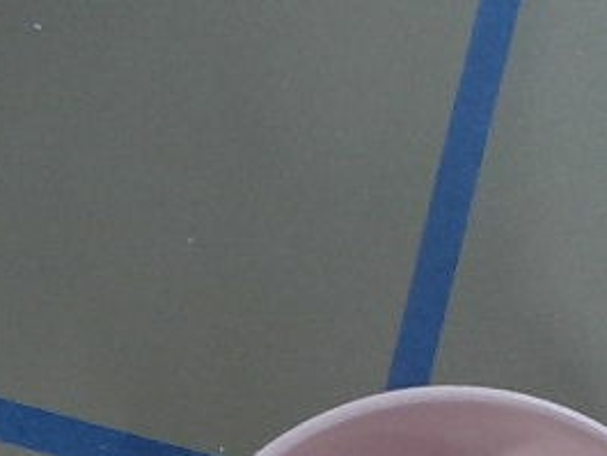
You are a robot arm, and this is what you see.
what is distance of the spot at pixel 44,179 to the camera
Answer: 26.3 centimeters
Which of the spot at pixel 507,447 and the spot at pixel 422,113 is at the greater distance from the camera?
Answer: the spot at pixel 422,113
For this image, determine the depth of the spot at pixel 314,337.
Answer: 25.4 centimeters
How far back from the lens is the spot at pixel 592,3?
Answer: 26.3 centimeters
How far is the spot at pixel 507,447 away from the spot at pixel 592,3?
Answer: 11.4 centimeters
